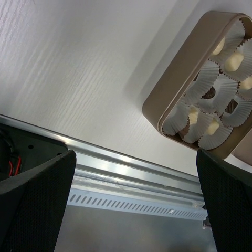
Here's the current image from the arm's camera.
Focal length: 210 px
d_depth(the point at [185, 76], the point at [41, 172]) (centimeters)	15.9
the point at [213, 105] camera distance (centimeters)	34.5
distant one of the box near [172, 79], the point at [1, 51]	box near [172, 79]
